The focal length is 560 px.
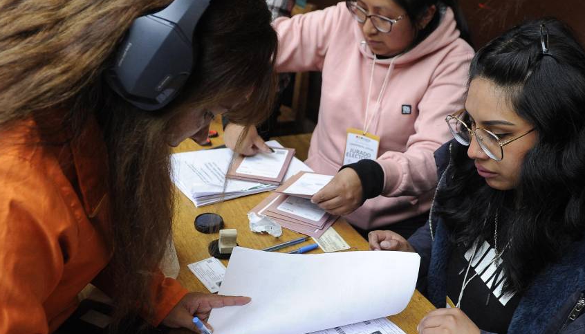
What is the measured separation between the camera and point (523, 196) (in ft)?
3.92

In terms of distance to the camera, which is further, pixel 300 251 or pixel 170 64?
pixel 300 251

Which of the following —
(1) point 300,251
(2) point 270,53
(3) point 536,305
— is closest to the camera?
(2) point 270,53

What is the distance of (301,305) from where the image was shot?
109 centimetres

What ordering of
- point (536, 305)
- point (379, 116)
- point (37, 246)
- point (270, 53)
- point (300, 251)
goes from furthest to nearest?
point (379, 116), point (300, 251), point (536, 305), point (270, 53), point (37, 246)

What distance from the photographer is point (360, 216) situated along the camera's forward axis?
1954 mm

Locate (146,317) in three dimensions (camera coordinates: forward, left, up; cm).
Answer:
(109, 28, -29)

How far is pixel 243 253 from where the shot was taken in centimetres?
118

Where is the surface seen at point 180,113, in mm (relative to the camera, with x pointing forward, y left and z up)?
(856, 170, 82)

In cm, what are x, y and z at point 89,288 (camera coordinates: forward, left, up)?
(120, 43, -26)

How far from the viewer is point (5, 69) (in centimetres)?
72

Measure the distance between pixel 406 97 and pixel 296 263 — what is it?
3.18ft

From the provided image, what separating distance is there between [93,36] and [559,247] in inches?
38.6

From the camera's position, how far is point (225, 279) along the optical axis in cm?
116

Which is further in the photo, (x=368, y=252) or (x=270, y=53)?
(x=368, y=252)

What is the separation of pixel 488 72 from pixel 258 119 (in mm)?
547

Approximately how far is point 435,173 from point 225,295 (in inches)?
36.0

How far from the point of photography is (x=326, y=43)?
218 centimetres

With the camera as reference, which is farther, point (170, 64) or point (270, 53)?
point (270, 53)

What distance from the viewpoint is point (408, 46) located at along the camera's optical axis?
76.3 inches

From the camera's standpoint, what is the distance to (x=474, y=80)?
126 cm

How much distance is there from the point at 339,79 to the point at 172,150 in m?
1.23

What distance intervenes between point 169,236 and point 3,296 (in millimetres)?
380
